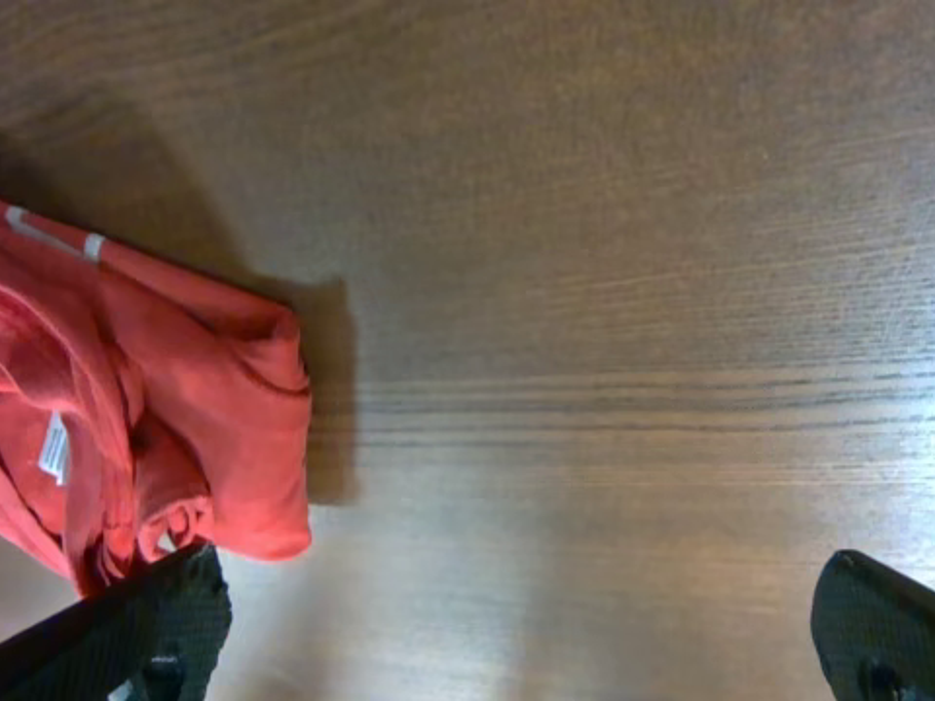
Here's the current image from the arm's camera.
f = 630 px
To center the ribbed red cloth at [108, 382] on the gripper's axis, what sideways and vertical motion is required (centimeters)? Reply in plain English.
The in-plane displacement from the gripper axis to the ribbed red cloth at [108, 382] amounts to 17.4 cm to the left and 5.1 cm down.
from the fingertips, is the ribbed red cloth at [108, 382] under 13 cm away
No
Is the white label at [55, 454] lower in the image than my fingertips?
No.
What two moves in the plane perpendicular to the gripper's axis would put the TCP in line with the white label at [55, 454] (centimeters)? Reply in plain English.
To center the white label at [55, 454] on the tool axis, the gripper moves 22.0 cm to the left and 9.7 cm down.
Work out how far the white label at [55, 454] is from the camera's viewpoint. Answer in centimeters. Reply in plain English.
The estimated depth of the white label at [55, 454] from the camera is 29.5 cm.
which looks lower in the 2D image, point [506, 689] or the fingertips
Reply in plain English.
Point [506, 689] is lower in the 2D image.
